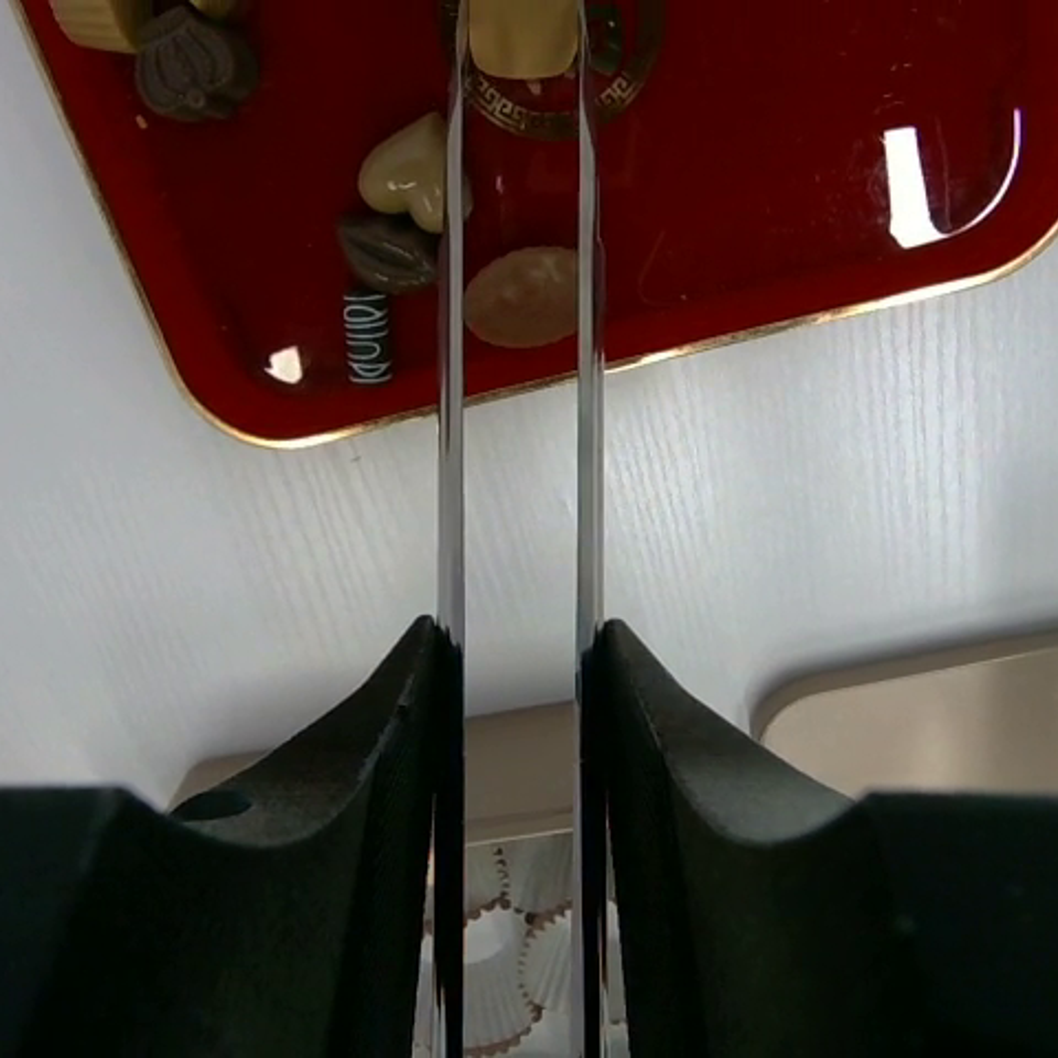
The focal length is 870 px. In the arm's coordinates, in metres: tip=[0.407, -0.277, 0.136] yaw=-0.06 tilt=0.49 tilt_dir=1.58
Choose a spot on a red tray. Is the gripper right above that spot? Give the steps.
Red tray: at (765, 137)
Going straight down, the gripper lands at: (537, 445)
Gap right in the picture: about 0.058 m
Gap up in the picture: about 0.085 m
Picture right, in the arm's axes = (cos(yaw), sin(yaw)) = (cos(-0.06), sin(-0.06)) = (0.998, -0.060)
Picture up, in the arm's axes = (-sin(yaw), cos(yaw)) = (0.060, 0.998)
Move = gap right * picture right + gap up * picture up = 0.058 * (0.998, -0.060) + 0.085 * (0.060, 0.998) = (0.063, 0.081) m
Goal = tip + move = (0.407, -0.277) + (0.063, 0.081) = (0.470, -0.196) m
Distance to move = sqrt(0.063^2 + 0.081^2) = 0.103 m
Lined up (within 0.02 m)? 0.103 >= 0.02, so no
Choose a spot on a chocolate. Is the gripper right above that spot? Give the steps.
Chocolate: at (197, 67)
Going straight down, the gripper lands at: (537, 445)
Gap right in the picture: about -0.082 m
Gap up in the picture: about 0.099 m
Picture right, in the arm's axes = (cos(yaw), sin(yaw)) = (cos(-0.06), sin(-0.06)) = (0.998, -0.060)
Picture up, in the arm's axes = (-sin(yaw), cos(yaw)) = (0.060, 0.998)
Move = gap right * picture right + gap up * picture up = -0.082 * (0.998, -0.060) + 0.099 * (0.060, 0.998) = (-0.076, 0.104) m
Goal = tip + move = (0.407, -0.277) + (-0.076, 0.104) = (0.331, -0.173) m
Distance to move = sqrt((-0.076)^2 + 0.104^2) = 0.129 m
Lined up (within 0.02 m)? 0.129 >= 0.02, so no
